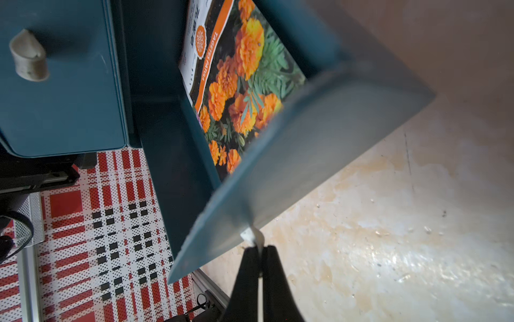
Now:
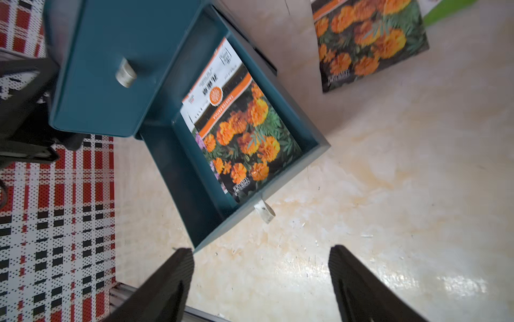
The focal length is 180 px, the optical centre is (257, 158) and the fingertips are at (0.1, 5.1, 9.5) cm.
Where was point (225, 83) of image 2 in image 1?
[208, 14]
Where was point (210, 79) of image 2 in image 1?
[194, 16]
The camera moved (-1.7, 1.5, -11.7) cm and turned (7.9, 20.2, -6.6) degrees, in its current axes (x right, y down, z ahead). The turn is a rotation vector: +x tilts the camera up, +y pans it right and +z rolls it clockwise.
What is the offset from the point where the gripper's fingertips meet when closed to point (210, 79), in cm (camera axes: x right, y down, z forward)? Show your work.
In image 1: (194, 16)
Lens distortion: small
With the camera's turn undone = (194, 16) rotated by (-7.9, -20.2, 6.6) degrees = (140, 21)
Shift in x = 140 - 210 = -70 px
Pixels from centre = 140 - 257 = -117 px
Depth = (focal length * move right - pixels from centre * move ahead) / shift = (180 * (-1.7) - (-117) * (-11.7)) / (-70) = (-306 - 1368.9) / (-70) = -1674.9 / (-70) = 23.9 cm
Right of the camera ≈ -6.3 cm
Down from the camera ≈ -9.9 cm
From the fingertips = (right, down, depth) - fingertips = (-6.3, -9.9, 23.9) - (0.1, 5.1, 9.5) = (-6.4, -15.0, 14.4) cm
Between the fingers? no
